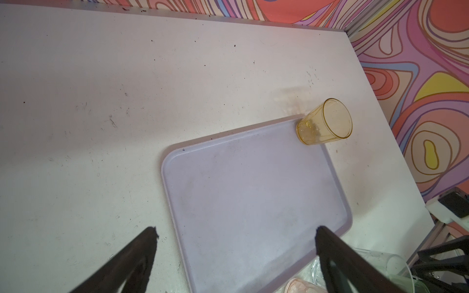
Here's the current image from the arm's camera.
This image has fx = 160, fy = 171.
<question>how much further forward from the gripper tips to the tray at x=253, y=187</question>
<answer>19.3 cm.</answer>
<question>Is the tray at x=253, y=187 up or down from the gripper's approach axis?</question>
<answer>Down.</answer>
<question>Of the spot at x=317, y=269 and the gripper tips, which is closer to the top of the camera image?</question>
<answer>The gripper tips.</answer>
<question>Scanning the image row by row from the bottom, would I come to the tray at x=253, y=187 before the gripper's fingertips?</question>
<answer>No.</answer>
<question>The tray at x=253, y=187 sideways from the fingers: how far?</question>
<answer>3.8 cm right.</answer>
